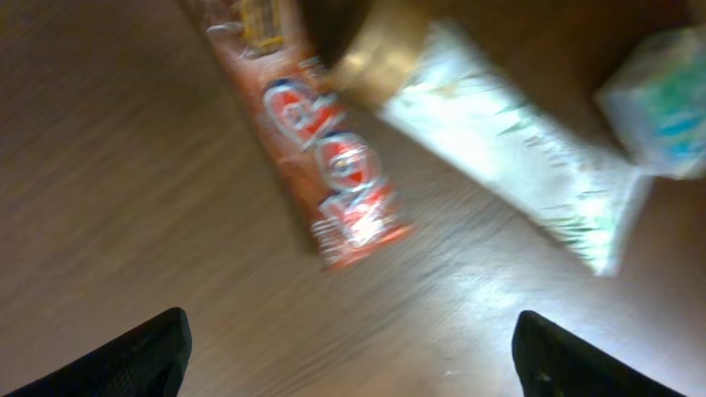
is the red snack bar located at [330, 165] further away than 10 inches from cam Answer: No.
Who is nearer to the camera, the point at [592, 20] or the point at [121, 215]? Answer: Pretty sure it's the point at [121, 215].
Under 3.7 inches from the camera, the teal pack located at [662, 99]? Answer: No.
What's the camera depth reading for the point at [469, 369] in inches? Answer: That's 9 inches.
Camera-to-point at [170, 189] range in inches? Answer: That's 7 inches.
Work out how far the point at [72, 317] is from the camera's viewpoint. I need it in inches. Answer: 7 inches, roughly.
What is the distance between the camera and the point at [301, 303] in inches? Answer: The camera is 8 inches from the point at [301, 303].
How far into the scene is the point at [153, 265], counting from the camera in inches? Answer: 7 inches from the camera.
